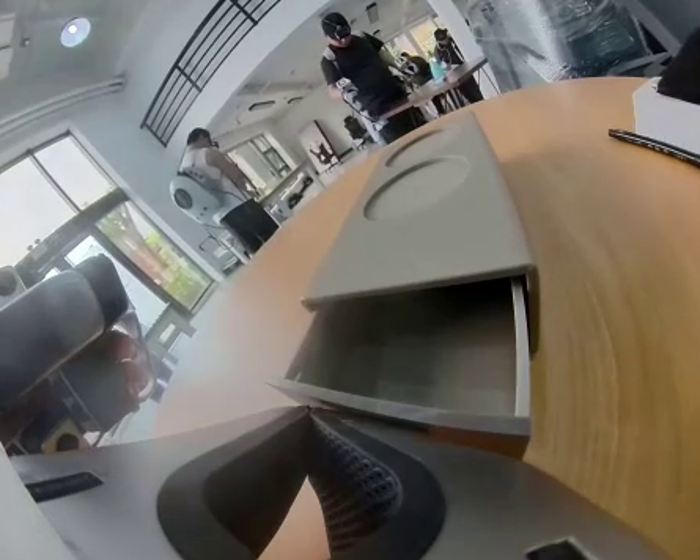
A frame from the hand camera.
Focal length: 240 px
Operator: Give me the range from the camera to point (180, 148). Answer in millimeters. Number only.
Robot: 4107
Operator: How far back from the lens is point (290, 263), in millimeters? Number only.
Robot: 423
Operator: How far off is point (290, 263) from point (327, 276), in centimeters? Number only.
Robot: 28.5
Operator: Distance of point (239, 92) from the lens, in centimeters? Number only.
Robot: 353.1
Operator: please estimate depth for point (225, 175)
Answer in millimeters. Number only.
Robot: 1785
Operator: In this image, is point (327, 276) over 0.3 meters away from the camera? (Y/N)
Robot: N
